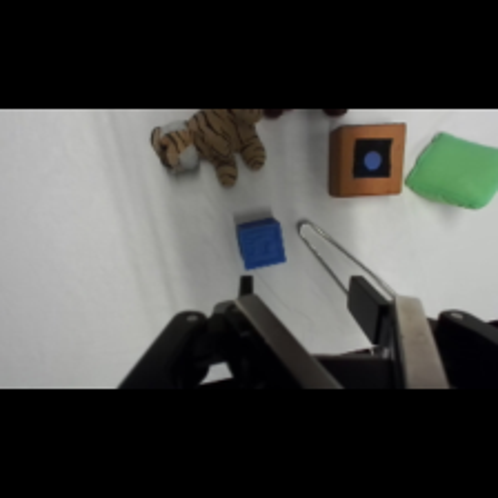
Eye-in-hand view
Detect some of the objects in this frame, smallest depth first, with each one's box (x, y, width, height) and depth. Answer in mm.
tiger plush toy: [151, 109, 116, 78], 309 mm
brown wooden box: [329, 124, 78, 74], 354 mm
blue cube: [238, 218, 49, 53], 354 mm
green bean bag: [407, 133, 91, 76], 360 mm

